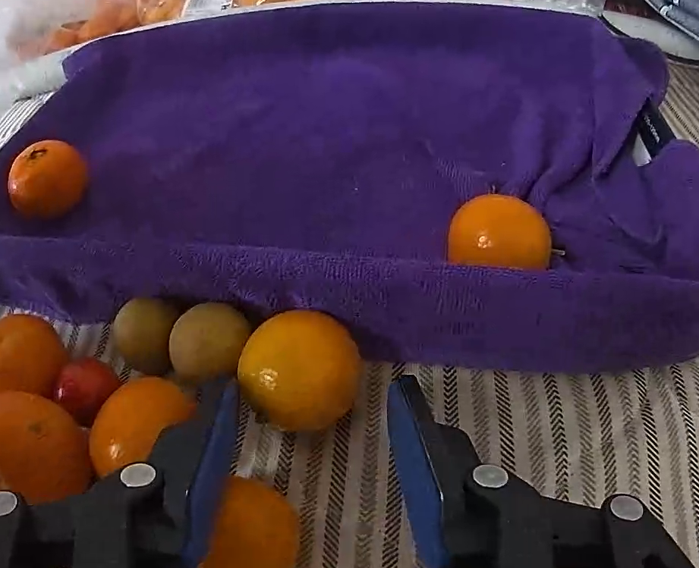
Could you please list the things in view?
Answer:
There are several orange fruits, two brownish round fruits, a small red fruit, a purple towel, a striped cloth and a gripper with two fingers.
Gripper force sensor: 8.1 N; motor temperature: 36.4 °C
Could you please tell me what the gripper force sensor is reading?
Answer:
8.1 N
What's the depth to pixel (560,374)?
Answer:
Around 136 millimetres
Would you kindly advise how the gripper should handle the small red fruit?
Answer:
Grip it gently to avoid bruising
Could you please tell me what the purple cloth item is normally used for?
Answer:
Drying or wiping things
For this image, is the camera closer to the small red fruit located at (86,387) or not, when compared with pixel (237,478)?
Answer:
No
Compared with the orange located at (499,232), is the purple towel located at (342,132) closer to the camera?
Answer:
No
